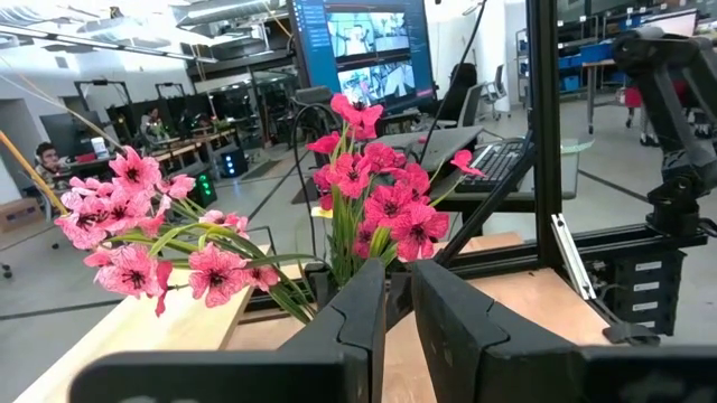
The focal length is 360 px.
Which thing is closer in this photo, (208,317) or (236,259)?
(236,259)

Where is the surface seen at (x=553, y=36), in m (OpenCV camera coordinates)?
(0.295, -0.259, 0.551)

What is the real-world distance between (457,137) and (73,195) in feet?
4.053

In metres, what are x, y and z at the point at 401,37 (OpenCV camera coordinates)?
(0.145, -0.607, 1.308)

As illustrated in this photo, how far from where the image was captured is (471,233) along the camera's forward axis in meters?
0.656

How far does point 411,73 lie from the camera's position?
4.518ft

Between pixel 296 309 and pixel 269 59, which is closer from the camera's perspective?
pixel 296 309

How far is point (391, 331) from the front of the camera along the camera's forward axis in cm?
57.6

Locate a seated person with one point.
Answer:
[48, 158]

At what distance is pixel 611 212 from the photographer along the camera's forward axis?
2678 millimetres

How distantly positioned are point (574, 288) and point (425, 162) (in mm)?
532

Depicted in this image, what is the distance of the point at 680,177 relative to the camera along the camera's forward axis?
610mm

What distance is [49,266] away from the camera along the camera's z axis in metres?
3.583

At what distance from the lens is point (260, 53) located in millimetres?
5445

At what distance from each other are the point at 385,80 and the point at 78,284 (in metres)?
3.291

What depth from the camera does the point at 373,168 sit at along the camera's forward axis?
264 mm

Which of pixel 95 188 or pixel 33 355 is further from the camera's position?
pixel 33 355

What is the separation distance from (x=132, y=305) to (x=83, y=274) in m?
3.557
